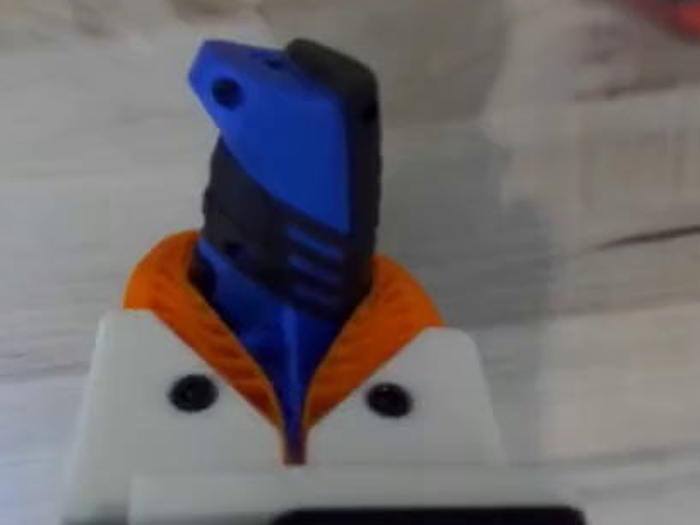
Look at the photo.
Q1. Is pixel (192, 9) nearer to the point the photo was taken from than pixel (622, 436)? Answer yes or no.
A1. Yes.

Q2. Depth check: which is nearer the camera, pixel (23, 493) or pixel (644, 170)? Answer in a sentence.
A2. Pixel (644, 170) sits closer.

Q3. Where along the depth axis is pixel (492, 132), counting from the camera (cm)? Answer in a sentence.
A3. It's about 24 cm away.

